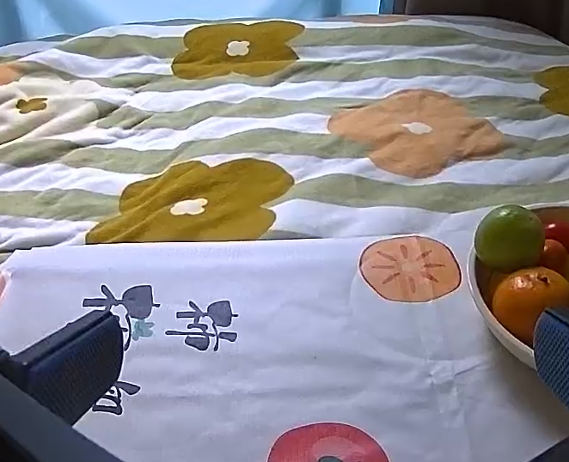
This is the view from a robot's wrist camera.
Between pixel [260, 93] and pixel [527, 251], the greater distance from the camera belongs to pixel [260, 93].
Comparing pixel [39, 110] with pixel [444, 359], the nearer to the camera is pixel [444, 359].
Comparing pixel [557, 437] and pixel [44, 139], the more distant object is pixel [44, 139].
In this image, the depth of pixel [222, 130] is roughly 1051 millimetres.
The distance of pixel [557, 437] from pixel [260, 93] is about 904 millimetres.
